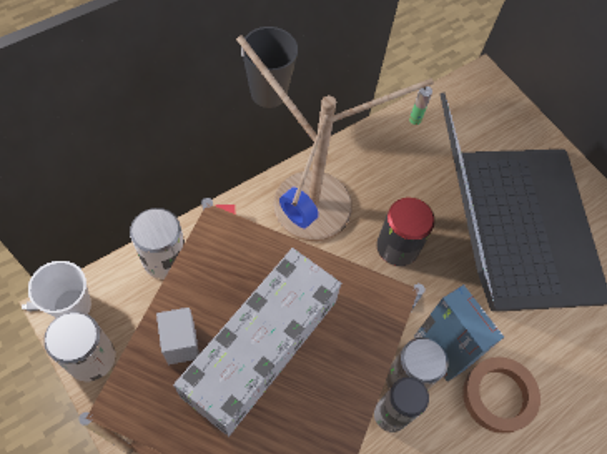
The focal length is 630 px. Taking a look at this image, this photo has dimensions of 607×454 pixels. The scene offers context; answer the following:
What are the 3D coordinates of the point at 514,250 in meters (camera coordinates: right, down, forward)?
(0.359, 0.040, 1.060)

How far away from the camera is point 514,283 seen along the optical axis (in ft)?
3.38

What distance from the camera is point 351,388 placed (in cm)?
70.0

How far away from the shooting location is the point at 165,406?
67.8 centimetres

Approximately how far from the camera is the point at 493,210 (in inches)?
43.03

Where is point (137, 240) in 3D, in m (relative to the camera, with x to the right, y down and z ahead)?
(-0.243, 0.020, 0.917)

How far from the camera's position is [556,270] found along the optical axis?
1.05 m

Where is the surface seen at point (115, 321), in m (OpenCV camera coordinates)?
(-0.293, 0.149, 0.972)

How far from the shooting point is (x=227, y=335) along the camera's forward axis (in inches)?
25.73

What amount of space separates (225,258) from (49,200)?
681 millimetres

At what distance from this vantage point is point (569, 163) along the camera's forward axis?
1.15 metres

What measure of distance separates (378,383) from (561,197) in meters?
0.60

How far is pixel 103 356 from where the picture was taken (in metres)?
0.89

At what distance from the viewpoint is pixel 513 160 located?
1.14 metres
